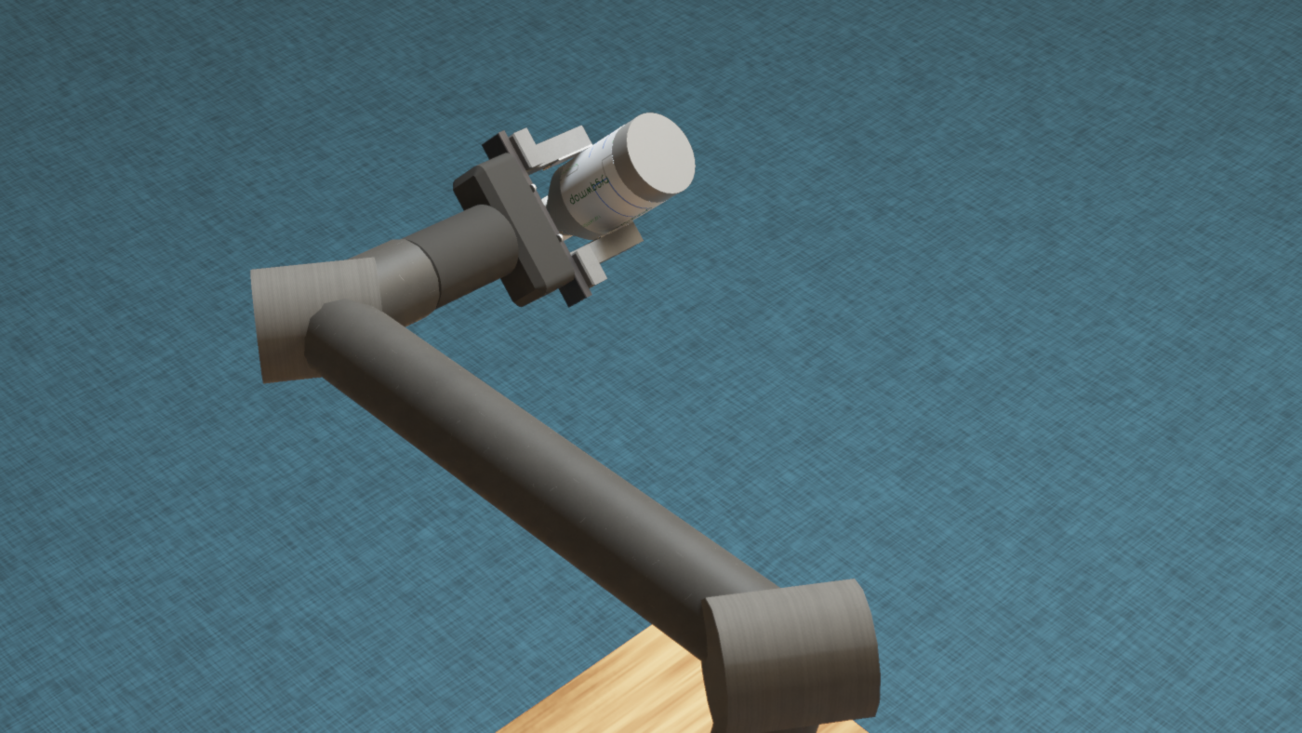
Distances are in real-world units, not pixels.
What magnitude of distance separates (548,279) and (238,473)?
4.415ft

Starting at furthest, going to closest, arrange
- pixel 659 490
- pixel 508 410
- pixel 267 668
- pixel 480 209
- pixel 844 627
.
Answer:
pixel 659 490, pixel 267 668, pixel 480 209, pixel 508 410, pixel 844 627

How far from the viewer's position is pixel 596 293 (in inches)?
111.54

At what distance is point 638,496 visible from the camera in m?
1.04

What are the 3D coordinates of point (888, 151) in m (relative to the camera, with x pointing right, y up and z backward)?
(0.332, 0.301, -3.085)

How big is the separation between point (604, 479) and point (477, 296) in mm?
1796

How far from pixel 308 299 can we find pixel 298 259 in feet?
5.64

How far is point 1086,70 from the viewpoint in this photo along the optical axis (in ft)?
10.67

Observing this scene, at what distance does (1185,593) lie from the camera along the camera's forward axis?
96.41 inches

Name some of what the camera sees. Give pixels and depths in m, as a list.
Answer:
- bottle (620, 178): 1.328 m

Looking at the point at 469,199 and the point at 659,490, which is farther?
the point at 659,490

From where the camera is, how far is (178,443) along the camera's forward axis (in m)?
2.61

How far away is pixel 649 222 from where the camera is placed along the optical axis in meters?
2.95

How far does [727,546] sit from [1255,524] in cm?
60.9

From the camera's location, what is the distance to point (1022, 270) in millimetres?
2885

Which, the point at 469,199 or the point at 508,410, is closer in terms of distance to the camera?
the point at 508,410

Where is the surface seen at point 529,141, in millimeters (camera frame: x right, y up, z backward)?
(-73, 135, -1330)

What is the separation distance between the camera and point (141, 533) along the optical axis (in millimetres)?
2491
